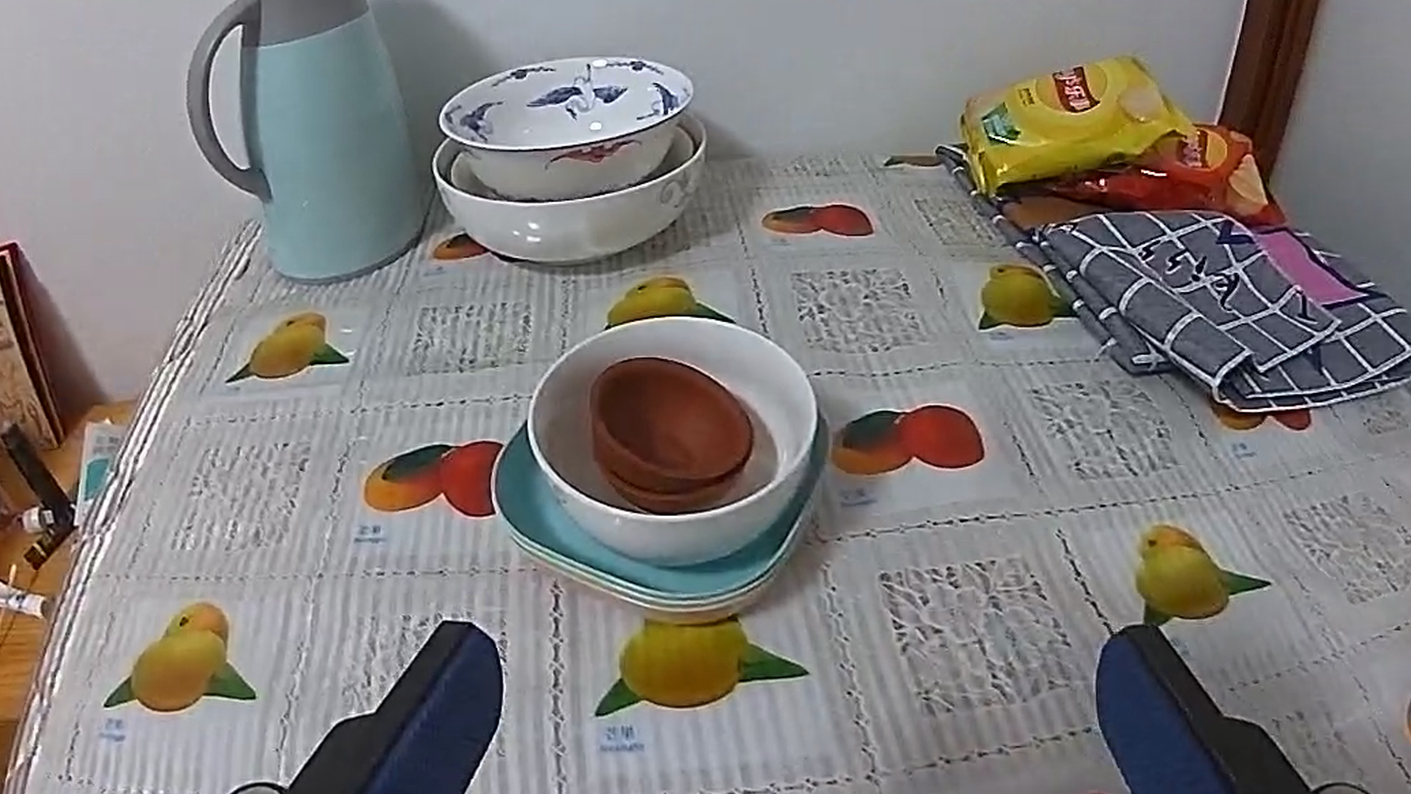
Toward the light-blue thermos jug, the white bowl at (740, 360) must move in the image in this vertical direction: up.
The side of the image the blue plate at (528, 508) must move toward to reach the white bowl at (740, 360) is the right.
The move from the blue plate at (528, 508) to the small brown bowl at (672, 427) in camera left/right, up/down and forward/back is 63 millimetres to the right, 35 millimetres up and 16 millimetres forward.
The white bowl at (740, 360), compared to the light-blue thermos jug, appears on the right side in the image.
